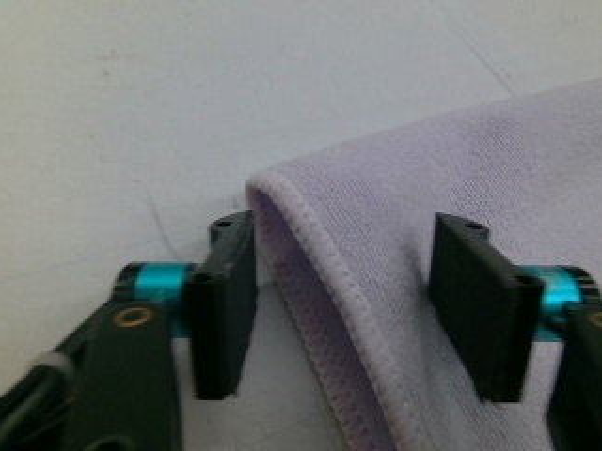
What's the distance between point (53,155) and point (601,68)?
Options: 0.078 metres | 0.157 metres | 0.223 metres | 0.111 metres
0.223 metres
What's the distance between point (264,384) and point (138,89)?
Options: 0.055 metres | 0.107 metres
0.107 metres
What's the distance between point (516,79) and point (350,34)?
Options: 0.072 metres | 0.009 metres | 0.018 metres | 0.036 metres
0.072 metres
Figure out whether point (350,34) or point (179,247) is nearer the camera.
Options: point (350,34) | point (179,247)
point (179,247)
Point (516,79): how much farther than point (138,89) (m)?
0.028 metres
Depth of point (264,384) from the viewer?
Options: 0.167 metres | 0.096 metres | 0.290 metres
0.096 metres
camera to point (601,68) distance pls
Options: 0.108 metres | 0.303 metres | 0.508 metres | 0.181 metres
0.181 metres
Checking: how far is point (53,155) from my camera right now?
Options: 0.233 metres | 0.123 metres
0.123 metres
